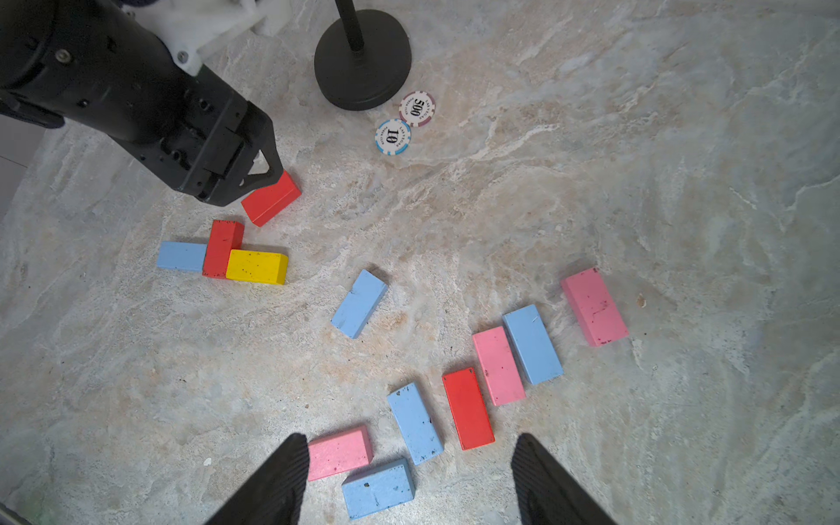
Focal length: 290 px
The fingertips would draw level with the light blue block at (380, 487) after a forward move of 3.6 in.
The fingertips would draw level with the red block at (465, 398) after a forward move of 5.0 in.
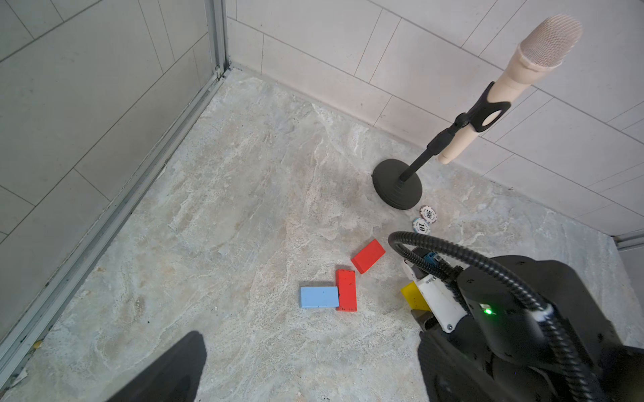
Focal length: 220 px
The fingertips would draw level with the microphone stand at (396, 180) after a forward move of 15.0 in.
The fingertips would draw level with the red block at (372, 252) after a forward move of 10.0 in.
